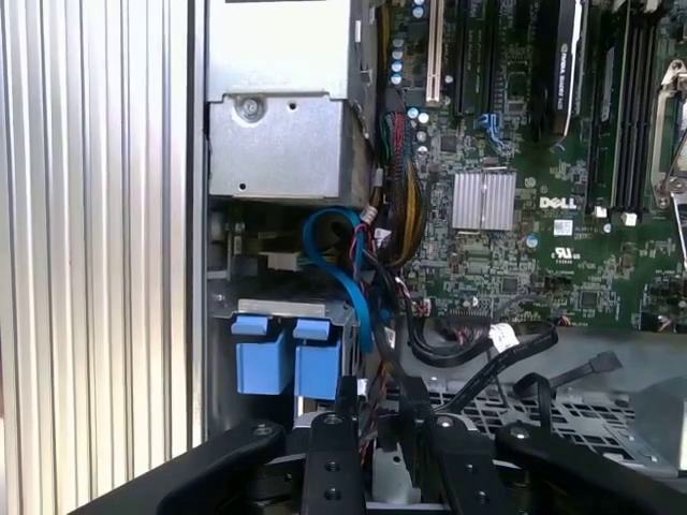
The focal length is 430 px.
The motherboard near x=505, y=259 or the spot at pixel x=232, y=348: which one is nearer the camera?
the spot at pixel x=232, y=348
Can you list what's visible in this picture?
An open computer case with a green Dell board, a silver metal box, bundled cables, a flat blue cable, two blue plastic pieces, a ridged pale panel and black gripper parts.
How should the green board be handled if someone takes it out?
Unplug its cables first and hold it by the edges.
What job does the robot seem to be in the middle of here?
It seems to be working inside an opened desktop computer, perhaps to take it apart or service it.
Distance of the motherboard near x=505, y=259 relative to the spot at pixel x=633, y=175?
101 mm
